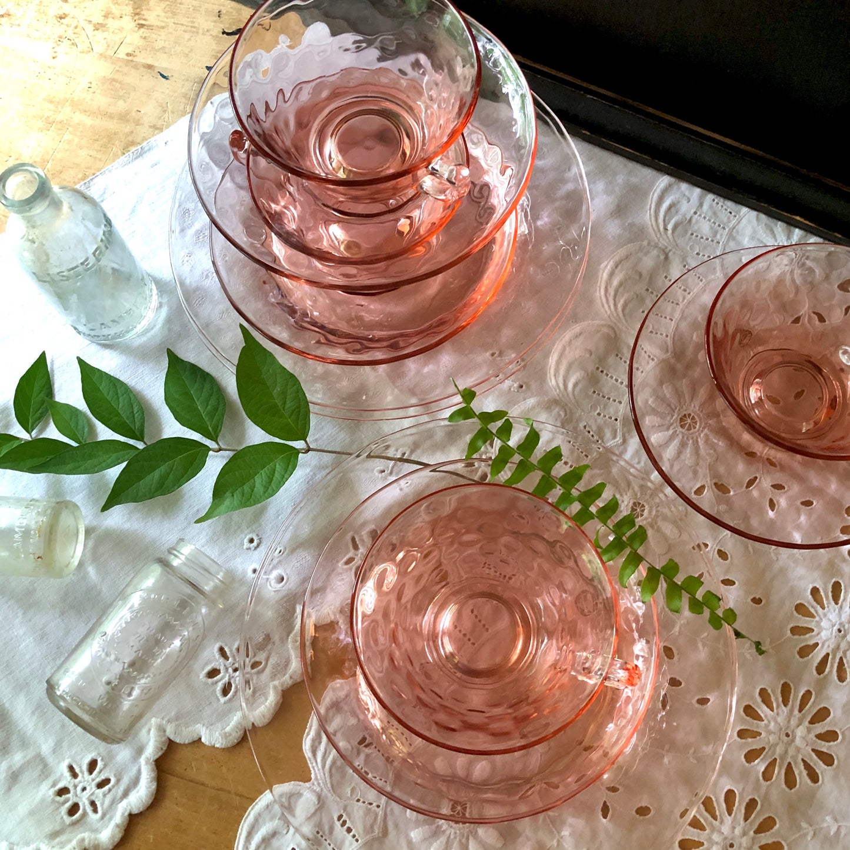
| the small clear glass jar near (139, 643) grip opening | 4 cm |
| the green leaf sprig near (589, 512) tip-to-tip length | 15 cm |
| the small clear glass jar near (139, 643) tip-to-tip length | 9 cm |
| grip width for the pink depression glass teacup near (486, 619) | 10 cm |
